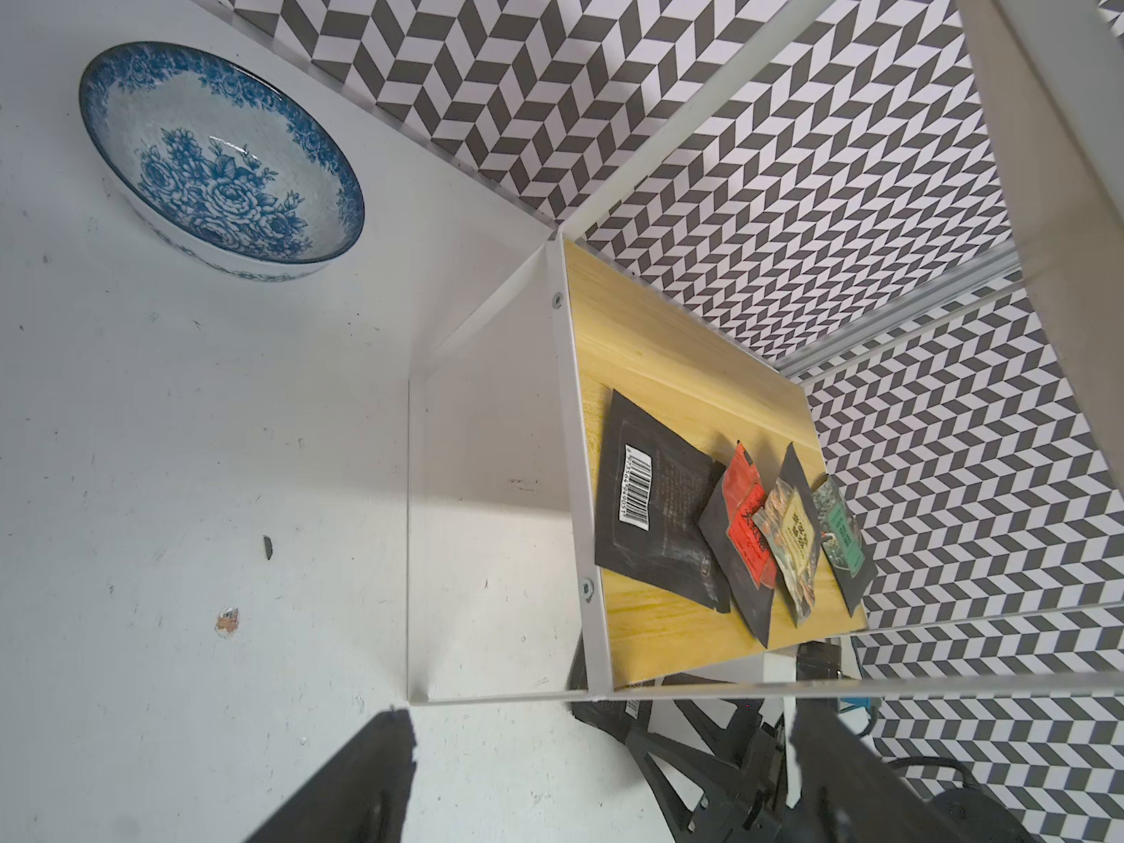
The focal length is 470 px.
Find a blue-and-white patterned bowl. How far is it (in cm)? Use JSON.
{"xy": [230, 168], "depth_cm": 27.6}
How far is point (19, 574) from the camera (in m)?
0.19
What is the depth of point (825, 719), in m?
0.08
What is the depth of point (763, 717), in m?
0.33
